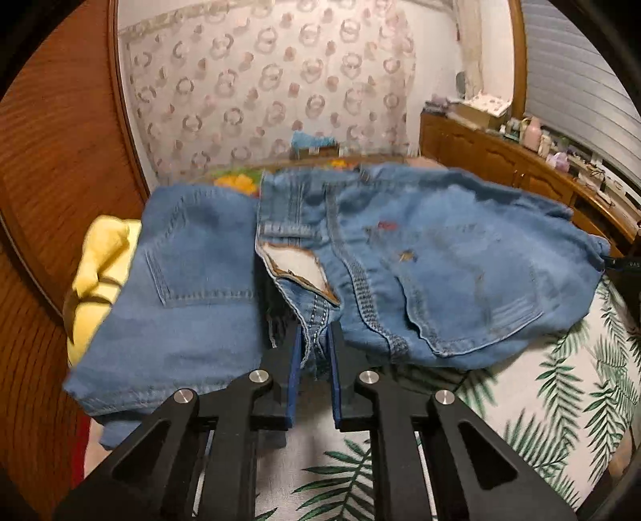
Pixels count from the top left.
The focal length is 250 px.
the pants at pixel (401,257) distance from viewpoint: 20.1 centimeters
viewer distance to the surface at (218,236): 22.2 centimeters
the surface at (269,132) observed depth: 161.8 centimeters
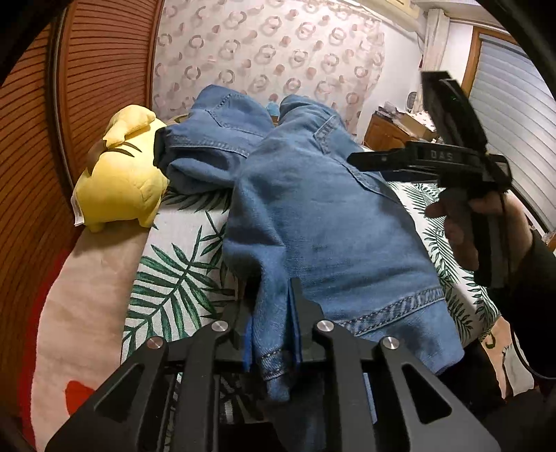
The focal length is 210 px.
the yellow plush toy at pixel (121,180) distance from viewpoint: 33.1 centimeters
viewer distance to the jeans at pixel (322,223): 12.4 centimeters
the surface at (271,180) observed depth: 13.1 centimeters
